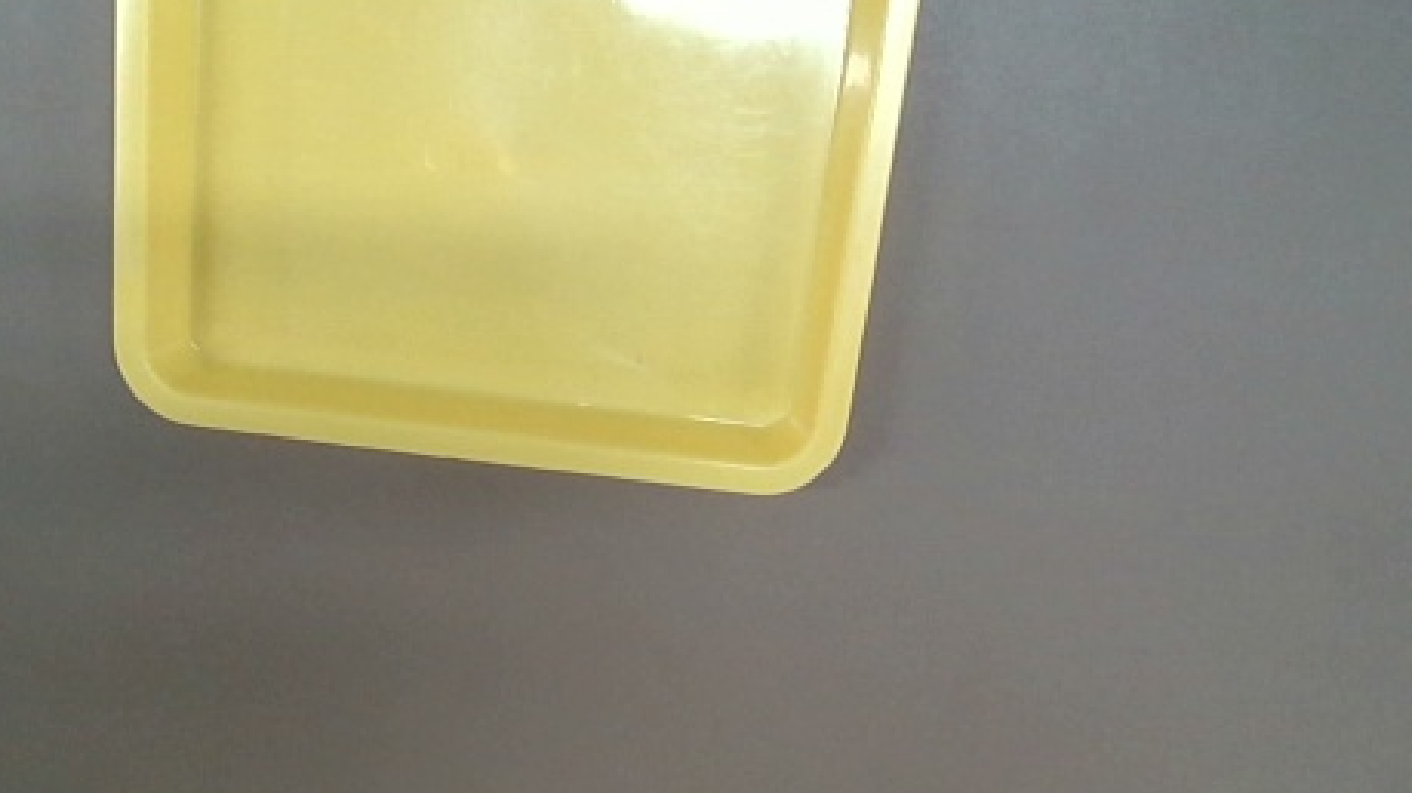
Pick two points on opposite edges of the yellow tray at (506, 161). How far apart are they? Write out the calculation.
True span ≈ 32.8 cm
Opposite edges: (119, 102), (883, 197)
Apparent span = √((883 − 119)² + (197 − 102)²) = 770 px
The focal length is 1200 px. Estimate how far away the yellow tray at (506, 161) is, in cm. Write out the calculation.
Distance from the camera = focal length × true span ÷ apparent span = 1200 × 32.8 ÷ 770 = 51.1 cm
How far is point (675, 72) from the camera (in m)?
0.518
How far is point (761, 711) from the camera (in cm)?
59.6
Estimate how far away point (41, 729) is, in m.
0.612
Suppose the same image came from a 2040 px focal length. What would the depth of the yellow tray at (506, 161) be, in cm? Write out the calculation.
Distance from the camera = focal length × true span ÷ apparent span = 2040 × 32.8 ÷ 770 = 86.9 cm
